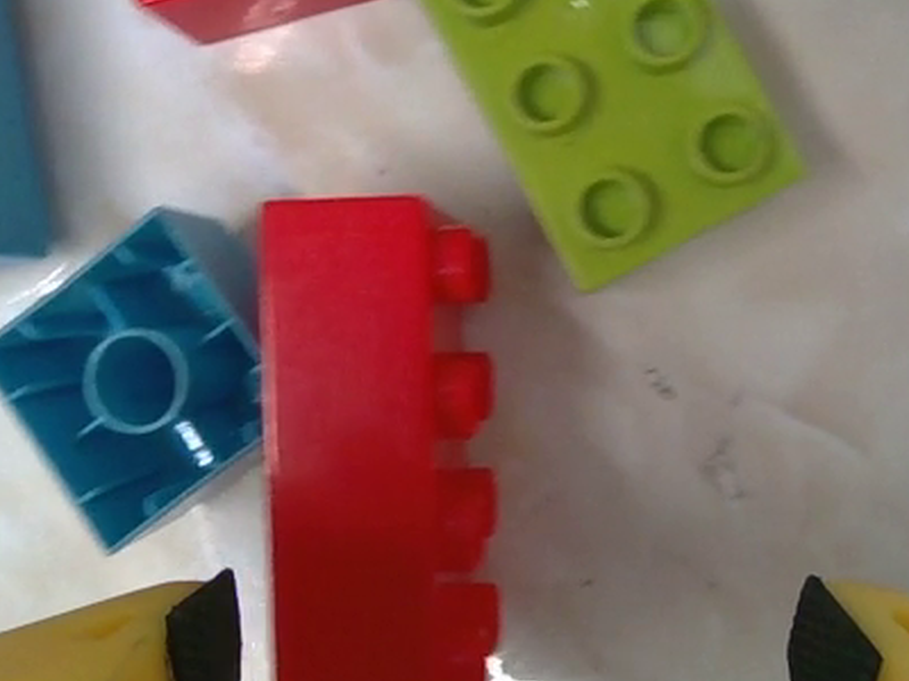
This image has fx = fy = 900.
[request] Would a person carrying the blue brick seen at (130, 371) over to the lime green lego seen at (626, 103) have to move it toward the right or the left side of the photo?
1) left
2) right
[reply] 2)
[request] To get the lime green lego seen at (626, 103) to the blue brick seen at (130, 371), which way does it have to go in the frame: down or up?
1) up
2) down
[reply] 2)
